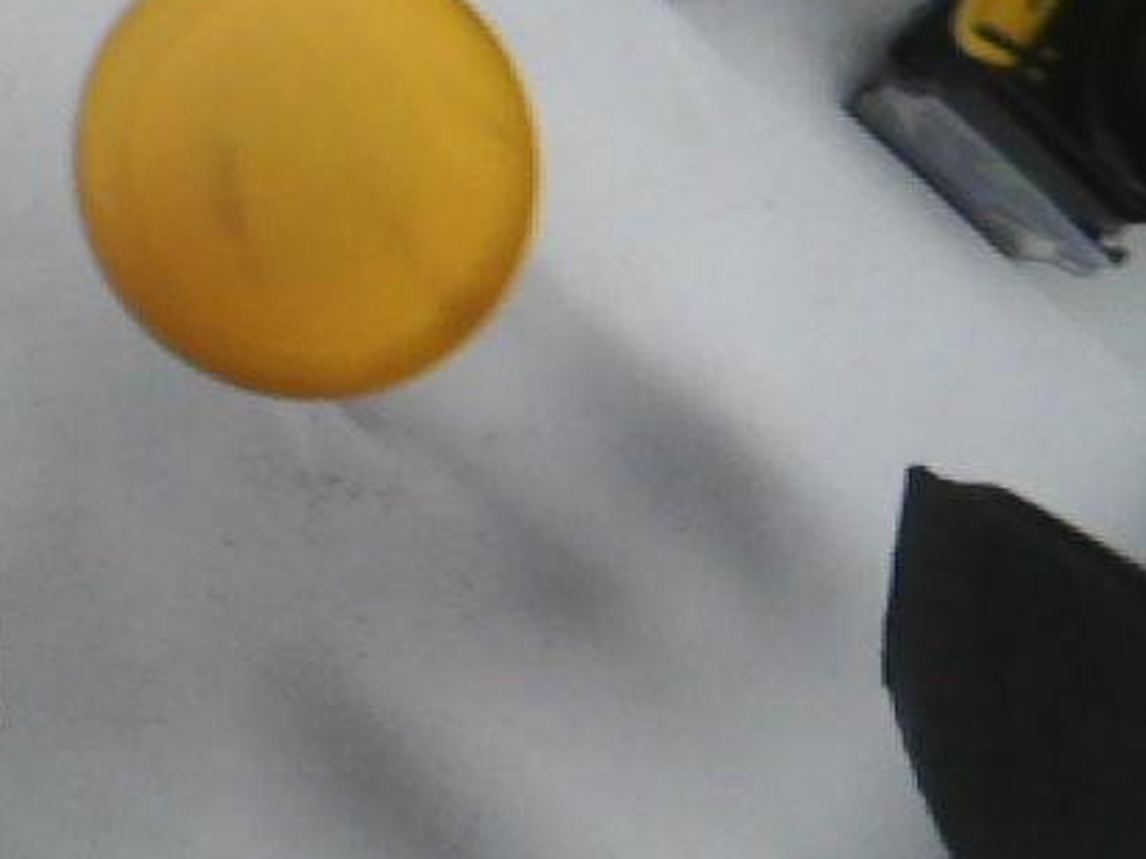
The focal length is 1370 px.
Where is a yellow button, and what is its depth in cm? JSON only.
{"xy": [308, 129], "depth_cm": 11.1}
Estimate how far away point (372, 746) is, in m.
0.188
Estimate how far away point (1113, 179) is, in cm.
15.7
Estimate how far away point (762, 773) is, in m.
0.195
